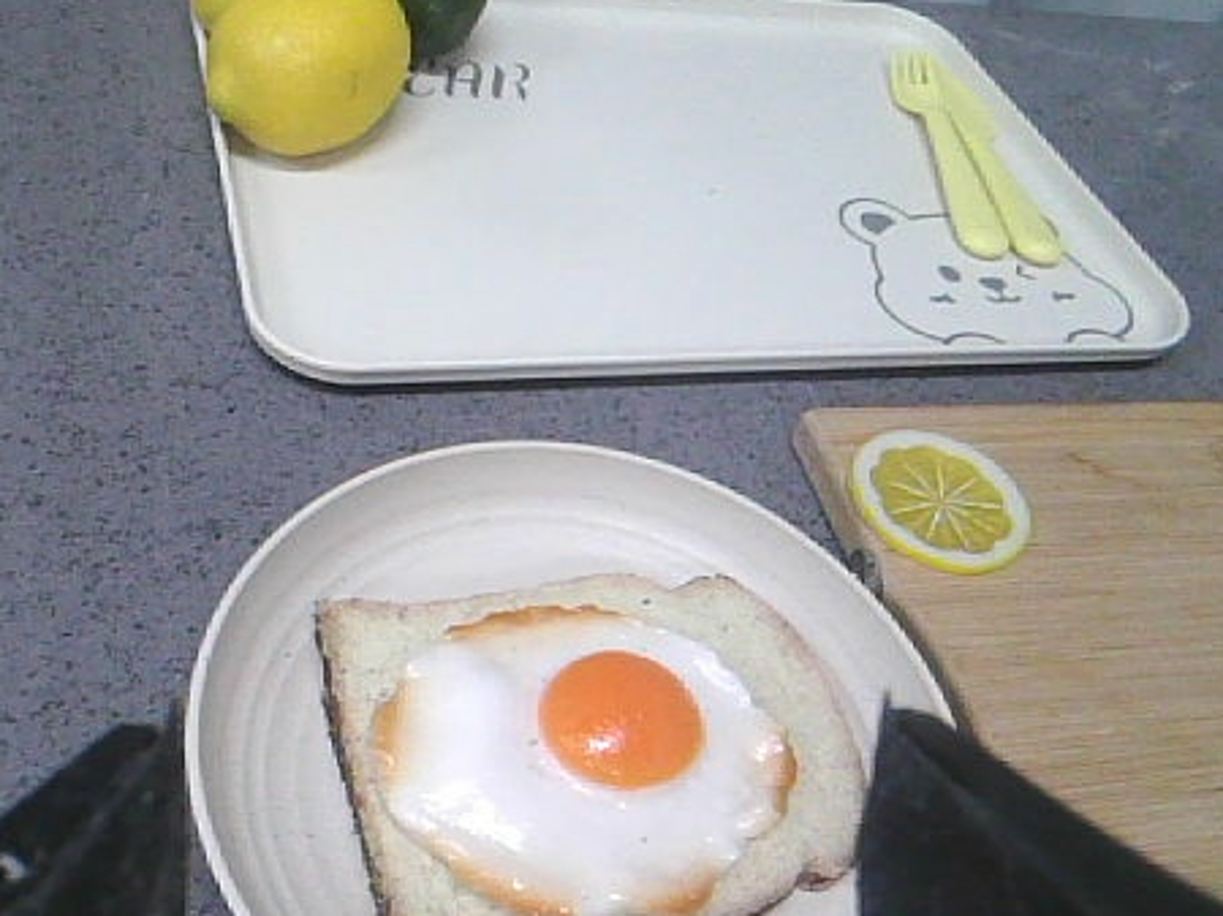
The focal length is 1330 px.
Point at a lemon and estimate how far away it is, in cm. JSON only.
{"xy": [930, 490], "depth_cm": 43.3}
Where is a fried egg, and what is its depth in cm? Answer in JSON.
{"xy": [574, 754], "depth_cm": 32.7}
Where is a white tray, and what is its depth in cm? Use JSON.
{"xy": [653, 183], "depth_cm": 55.3}
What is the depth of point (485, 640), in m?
0.347
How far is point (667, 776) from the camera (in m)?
0.329
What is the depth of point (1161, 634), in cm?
41.4
